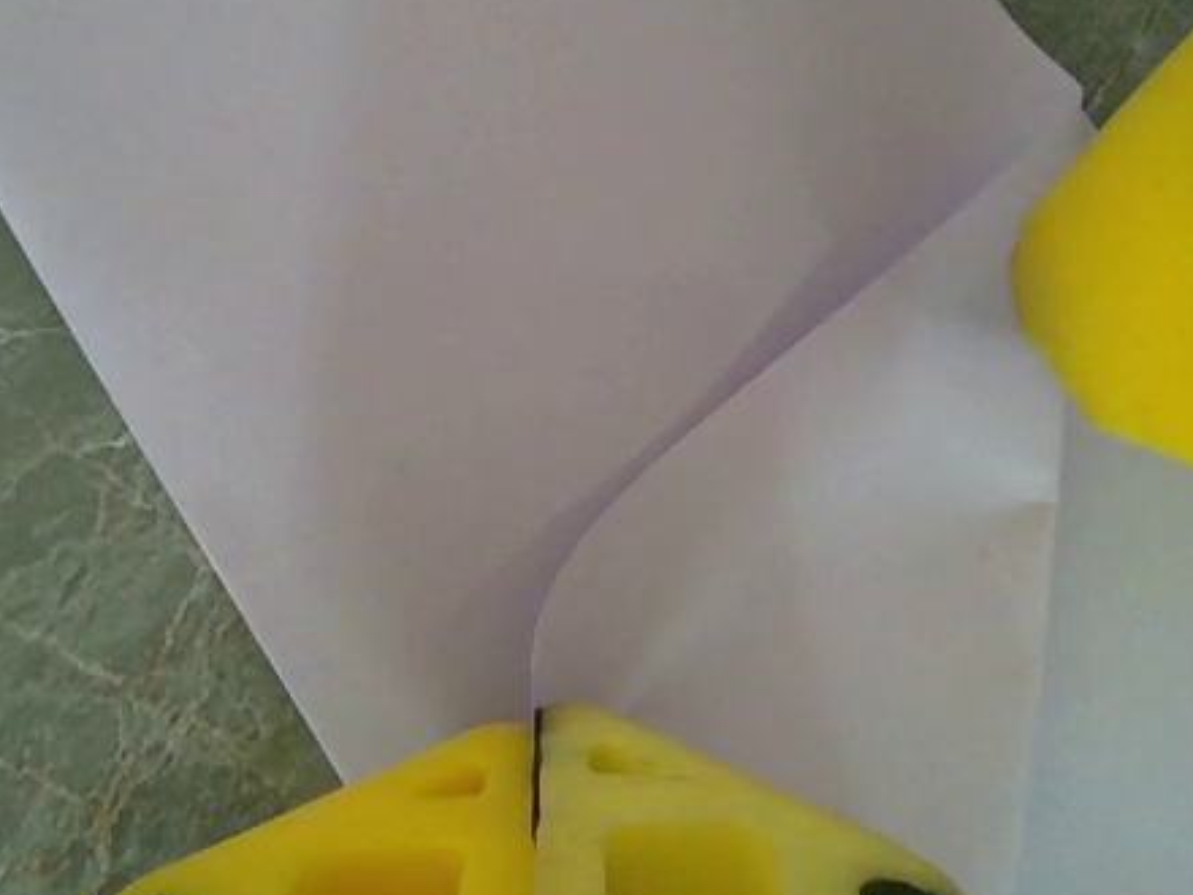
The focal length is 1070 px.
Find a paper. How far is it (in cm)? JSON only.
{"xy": [432, 93], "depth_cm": 10.4}
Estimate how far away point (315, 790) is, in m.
0.093
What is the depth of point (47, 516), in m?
0.094
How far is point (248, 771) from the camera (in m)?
0.093
